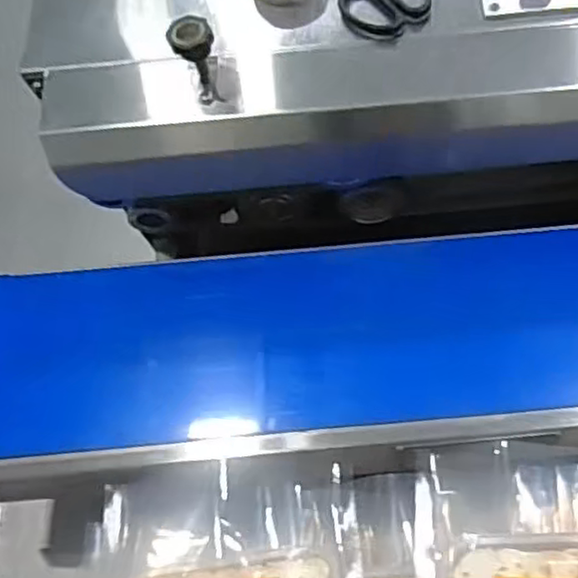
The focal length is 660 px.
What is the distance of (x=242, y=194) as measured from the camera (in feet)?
1.640

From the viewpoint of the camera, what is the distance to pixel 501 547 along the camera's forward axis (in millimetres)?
378

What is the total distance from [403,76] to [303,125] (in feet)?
0.250

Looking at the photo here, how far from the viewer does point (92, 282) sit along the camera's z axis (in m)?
0.552

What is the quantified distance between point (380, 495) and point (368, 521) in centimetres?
1.9

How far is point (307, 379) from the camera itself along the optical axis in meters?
0.599

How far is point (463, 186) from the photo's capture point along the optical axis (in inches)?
19.26

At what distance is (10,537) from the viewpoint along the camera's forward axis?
60.4 cm

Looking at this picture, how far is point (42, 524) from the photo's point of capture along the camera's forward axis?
599mm

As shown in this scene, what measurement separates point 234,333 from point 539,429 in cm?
28.6

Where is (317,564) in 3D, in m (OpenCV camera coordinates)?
(0.019, 0.172, 0.403)

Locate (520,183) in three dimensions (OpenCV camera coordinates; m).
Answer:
(0.178, -0.080, 0.488)

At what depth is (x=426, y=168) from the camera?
0.477 meters

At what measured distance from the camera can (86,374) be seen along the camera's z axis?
54.8 centimetres

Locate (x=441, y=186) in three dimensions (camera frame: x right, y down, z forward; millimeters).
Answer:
(116, -76, 488)

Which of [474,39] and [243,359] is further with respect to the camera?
[243,359]

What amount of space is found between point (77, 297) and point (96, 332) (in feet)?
0.098

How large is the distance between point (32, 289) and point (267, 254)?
0.582 ft

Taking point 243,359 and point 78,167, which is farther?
point 243,359

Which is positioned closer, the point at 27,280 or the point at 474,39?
the point at 474,39

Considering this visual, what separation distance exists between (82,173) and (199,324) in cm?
16.9
